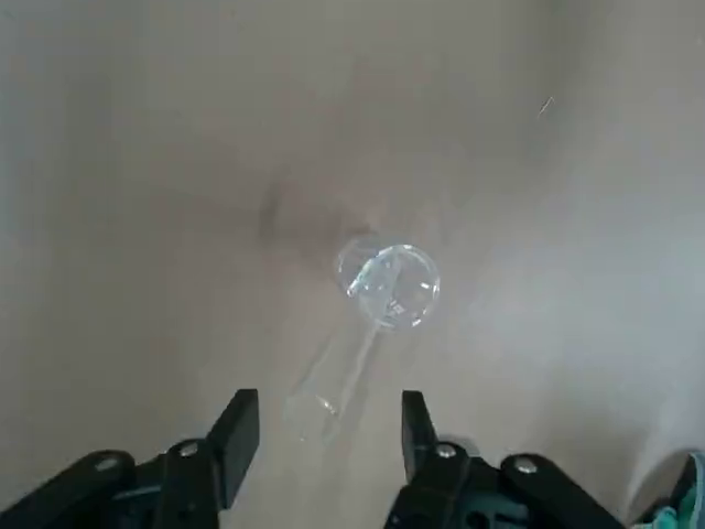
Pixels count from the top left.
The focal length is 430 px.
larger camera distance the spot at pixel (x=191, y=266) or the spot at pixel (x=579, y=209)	the spot at pixel (x=579, y=209)
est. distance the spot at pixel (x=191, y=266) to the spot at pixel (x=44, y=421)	5.1 inches
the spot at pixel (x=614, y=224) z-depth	12.9 inches
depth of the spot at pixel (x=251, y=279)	10.5 inches
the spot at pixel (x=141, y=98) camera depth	9.0 inches
